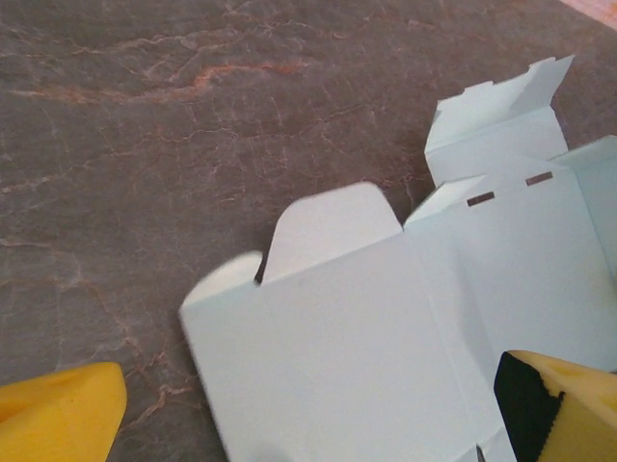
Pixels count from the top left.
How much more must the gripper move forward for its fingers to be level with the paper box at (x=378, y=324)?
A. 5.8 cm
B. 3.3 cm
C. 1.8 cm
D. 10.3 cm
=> D
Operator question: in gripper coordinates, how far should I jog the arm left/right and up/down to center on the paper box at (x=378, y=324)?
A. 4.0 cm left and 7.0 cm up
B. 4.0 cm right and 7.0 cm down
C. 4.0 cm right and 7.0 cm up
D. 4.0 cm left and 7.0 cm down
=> B
